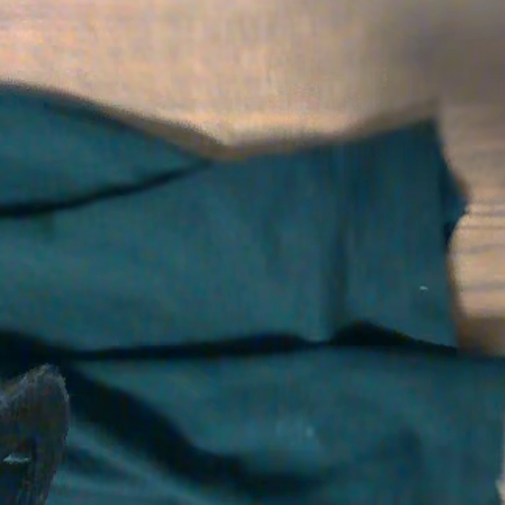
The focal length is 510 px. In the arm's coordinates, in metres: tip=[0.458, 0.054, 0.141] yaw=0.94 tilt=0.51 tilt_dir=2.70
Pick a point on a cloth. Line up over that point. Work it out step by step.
Cloth: at (222, 288)
Going straight down, the gripper lands at: (346, 323)
Error right in the picture ≈ -0.060 m
Error up in the picture ≈ 0.014 m
Picture right, in the arm's axes = (cos(yaw), sin(yaw)) = (cos(0.94), sin(0.94)) = (0.590, 0.808)
Picture up, in the arm's axes = (-sin(yaw), cos(yaw)) = (-0.808, 0.590)
Move = error right × picture right + error up × picture up = -0.060 × (0.590, 0.808) + 0.014 × (-0.808, 0.590) = (-0.047, -0.040) m
Target = tip + move = (0.458, 0.054) + (-0.047, -0.040) = (0.411, 0.014) m
Length of the move = √((-0.047)² + (-0.040)²) = 0.062 m
Lined up already (within 0.02 m)? 0.062 ≥ 0.02, so no
